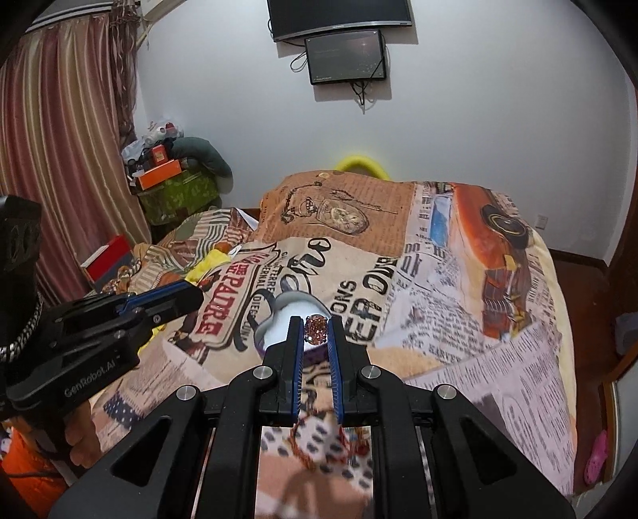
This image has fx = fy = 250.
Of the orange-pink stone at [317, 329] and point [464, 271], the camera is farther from point [464, 271].
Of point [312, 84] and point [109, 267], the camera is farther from point [312, 84].
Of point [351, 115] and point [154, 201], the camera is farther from point [154, 201].
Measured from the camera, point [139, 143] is one thousand three hundred seventy millimetres away.
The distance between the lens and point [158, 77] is one thousand two hundred sixty-two millimetres.
